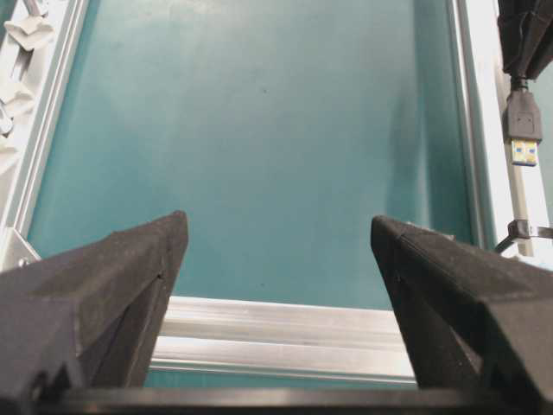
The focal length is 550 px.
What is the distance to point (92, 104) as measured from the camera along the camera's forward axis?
332mm

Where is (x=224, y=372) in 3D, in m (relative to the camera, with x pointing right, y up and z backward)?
(-0.020, -0.080, -0.262)

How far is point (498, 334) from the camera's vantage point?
87mm

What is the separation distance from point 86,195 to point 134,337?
19.7 centimetres

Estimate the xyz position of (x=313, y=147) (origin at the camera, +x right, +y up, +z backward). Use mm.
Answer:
(28, 34, -328)

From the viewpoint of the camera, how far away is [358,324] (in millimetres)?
254

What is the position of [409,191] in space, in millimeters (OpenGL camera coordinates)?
(83, 7, -319)

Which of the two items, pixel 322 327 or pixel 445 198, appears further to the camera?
pixel 445 198

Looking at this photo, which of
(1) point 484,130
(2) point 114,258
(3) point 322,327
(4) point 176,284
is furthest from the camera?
(1) point 484,130

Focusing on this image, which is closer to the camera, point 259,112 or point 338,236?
point 338,236

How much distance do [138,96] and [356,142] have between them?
136 millimetres

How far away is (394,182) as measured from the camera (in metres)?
0.320

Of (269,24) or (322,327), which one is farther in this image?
(269,24)

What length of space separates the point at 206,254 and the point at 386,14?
0.211 meters

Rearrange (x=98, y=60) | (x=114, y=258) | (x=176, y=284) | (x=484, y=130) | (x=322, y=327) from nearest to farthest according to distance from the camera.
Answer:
(x=114, y=258)
(x=322, y=327)
(x=176, y=284)
(x=484, y=130)
(x=98, y=60)

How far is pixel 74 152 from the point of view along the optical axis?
31.7 cm

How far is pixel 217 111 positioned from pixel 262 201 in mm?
66

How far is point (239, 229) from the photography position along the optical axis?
0.994 ft

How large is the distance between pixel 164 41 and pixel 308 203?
0.146 meters

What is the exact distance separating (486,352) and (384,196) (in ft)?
0.755

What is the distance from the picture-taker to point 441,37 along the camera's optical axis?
371 mm

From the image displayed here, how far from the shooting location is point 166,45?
0.354 meters

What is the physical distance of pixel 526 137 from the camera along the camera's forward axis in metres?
0.284
